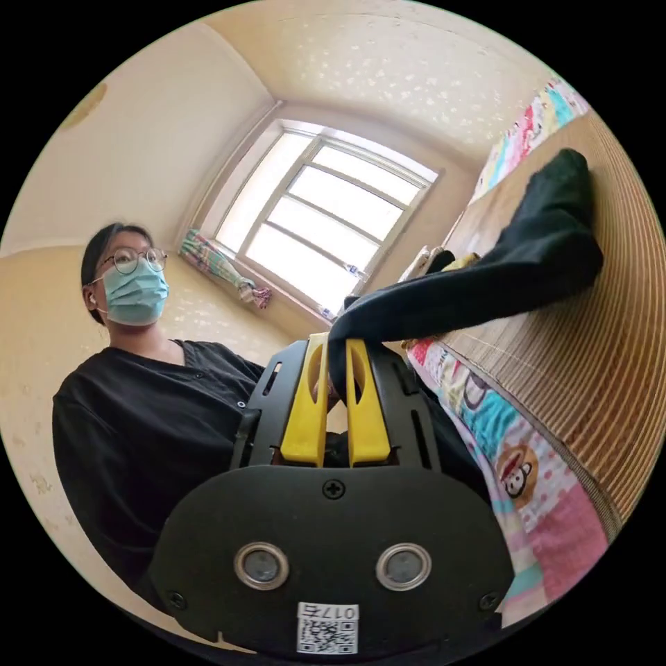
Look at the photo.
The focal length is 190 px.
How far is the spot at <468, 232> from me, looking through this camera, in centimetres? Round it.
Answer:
68 cm or so.
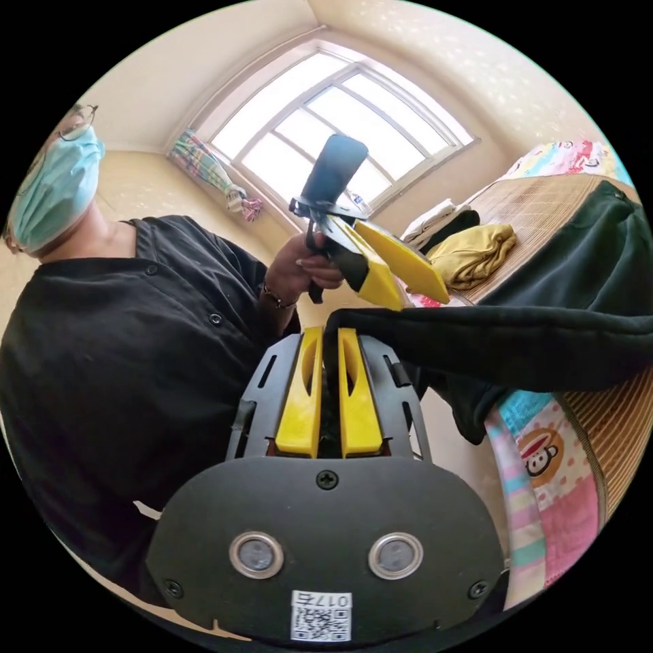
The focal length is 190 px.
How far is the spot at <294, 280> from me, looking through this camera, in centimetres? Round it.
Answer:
23 cm or so.
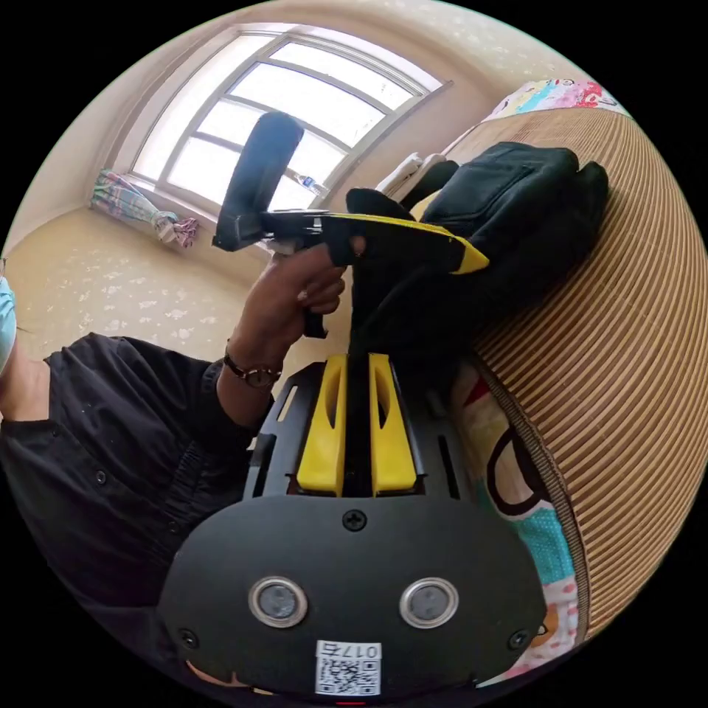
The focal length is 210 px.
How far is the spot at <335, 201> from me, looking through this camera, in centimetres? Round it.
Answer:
107 cm or so.
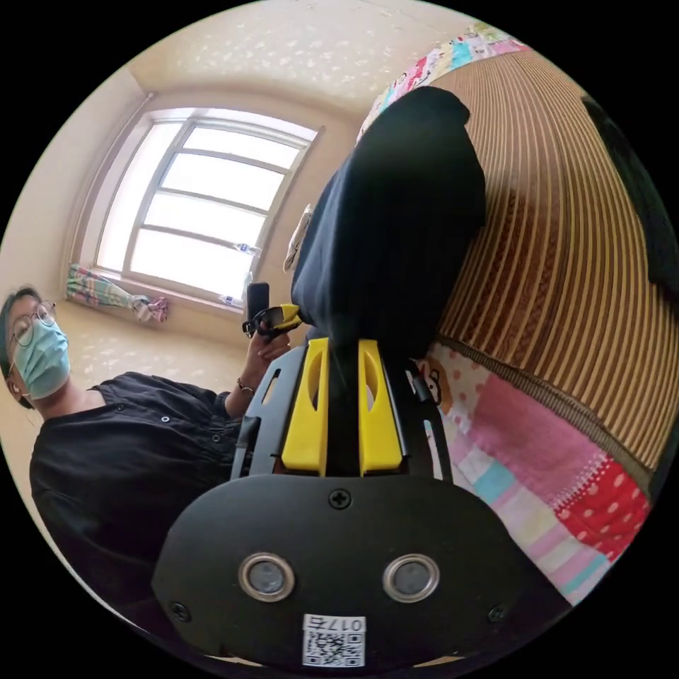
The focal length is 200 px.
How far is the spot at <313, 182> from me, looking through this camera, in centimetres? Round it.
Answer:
129 cm or so.
